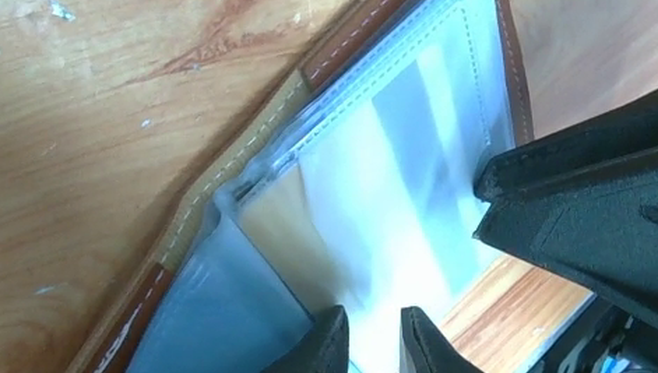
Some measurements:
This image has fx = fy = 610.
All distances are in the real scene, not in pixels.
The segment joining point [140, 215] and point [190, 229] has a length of 1.0 centimetres.
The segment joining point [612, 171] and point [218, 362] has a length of 9.5 centimetres.
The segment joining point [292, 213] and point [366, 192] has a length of 2.1 centimetres.
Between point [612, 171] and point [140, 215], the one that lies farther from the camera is point [612, 171].
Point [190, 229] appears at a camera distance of 11.1 centimetres.
